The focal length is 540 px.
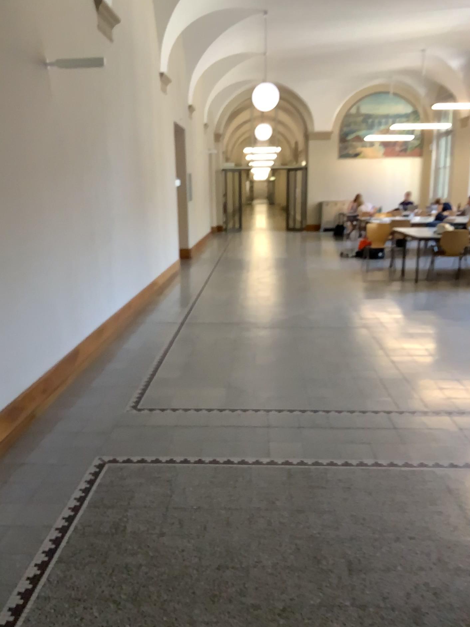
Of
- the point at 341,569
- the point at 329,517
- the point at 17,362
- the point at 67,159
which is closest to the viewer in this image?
the point at 341,569

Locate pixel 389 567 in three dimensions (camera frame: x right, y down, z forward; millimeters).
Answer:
(620, 1019, 2173)

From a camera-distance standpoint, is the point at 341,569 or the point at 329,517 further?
the point at 329,517

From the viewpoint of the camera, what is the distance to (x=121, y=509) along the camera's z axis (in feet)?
8.41

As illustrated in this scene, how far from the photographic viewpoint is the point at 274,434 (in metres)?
3.33

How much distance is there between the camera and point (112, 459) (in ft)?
9.97

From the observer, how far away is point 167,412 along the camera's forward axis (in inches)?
145

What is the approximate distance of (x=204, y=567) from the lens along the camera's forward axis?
219 centimetres

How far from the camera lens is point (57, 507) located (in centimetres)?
260

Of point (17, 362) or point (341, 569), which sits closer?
point (341, 569)

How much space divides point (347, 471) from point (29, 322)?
88.7 inches

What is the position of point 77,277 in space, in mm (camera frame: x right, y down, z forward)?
(-1328, -304, 4516)

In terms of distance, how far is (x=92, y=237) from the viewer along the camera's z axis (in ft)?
16.1

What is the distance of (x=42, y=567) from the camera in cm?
220

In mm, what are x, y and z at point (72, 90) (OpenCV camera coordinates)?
(-1348, -1849, 4426)

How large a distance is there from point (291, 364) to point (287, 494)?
6.51 ft

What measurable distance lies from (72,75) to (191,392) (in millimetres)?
2789

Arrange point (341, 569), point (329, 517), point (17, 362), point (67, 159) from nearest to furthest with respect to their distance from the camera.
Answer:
1. point (341, 569)
2. point (329, 517)
3. point (17, 362)
4. point (67, 159)

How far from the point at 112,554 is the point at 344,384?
236 cm

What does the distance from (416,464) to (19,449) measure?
2.28 meters

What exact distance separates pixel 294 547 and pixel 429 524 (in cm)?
64

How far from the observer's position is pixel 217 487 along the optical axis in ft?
9.02
